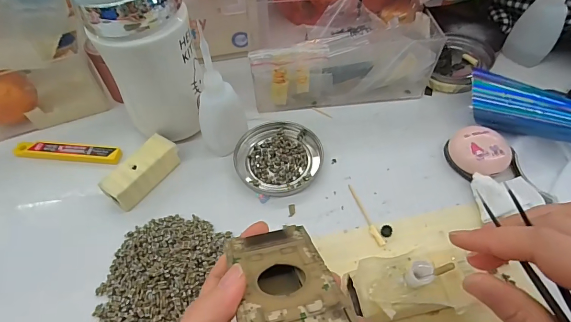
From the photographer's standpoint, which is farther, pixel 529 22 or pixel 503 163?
pixel 529 22

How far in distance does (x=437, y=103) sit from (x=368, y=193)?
138 mm

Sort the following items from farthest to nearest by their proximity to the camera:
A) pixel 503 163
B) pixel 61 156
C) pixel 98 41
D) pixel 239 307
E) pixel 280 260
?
pixel 61 156
pixel 503 163
pixel 98 41
pixel 280 260
pixel 239 307

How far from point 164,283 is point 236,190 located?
9.3 centimetres

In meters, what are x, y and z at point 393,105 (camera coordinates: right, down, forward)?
(0.113, -0.059, 0.373)

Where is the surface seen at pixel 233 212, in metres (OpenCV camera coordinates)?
(-0.044, 0.043, 0.298)

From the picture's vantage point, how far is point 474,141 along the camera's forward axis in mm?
305

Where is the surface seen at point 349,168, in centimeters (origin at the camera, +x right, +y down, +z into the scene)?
(5.8, 0.7, 32.1)

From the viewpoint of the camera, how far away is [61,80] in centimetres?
33.7

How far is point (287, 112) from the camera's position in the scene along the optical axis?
36.3cm

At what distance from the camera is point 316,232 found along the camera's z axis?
28.5 centimetres

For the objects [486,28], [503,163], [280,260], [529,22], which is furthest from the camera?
[486,28]

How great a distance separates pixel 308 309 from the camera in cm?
15.8

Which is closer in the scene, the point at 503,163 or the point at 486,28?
the point at 503,163

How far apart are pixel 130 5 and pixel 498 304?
0.288 metres

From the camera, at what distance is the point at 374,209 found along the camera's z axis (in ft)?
0.970

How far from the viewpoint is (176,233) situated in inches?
11.13

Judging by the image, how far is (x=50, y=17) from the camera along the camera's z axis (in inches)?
12.93

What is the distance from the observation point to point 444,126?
34.6 centimetres

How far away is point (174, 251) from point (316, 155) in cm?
14.7

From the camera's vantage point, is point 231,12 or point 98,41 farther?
point 231,12

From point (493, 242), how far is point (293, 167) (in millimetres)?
174

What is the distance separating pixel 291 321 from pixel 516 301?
110mm
